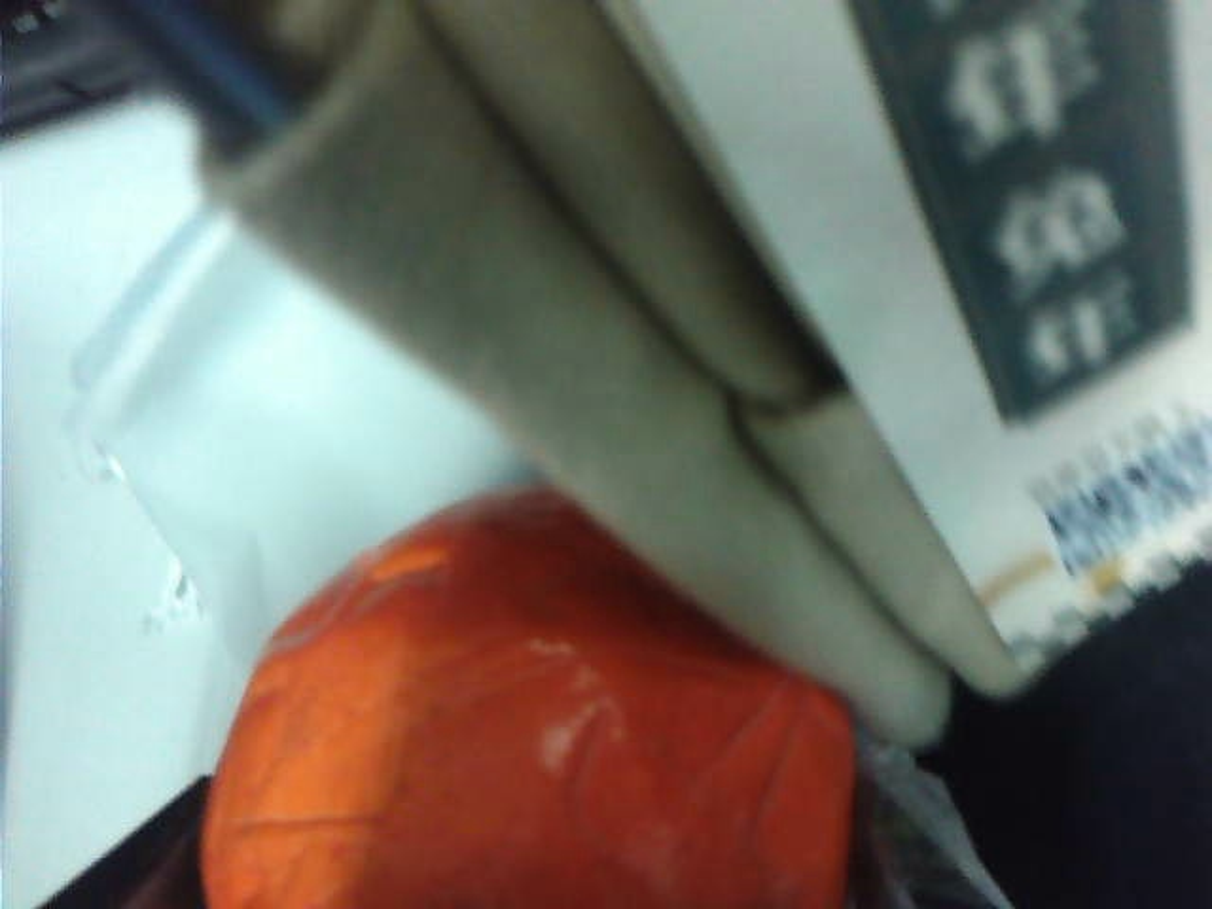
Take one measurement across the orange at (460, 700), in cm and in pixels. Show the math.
True size ≈ 6.0 cm
Edge pixels: (243, 700), (839, 700)
Size in pixels = 839 - 243 = 596 px
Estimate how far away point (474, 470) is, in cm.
15.6
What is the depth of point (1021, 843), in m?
0.12
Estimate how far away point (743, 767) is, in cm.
7.9
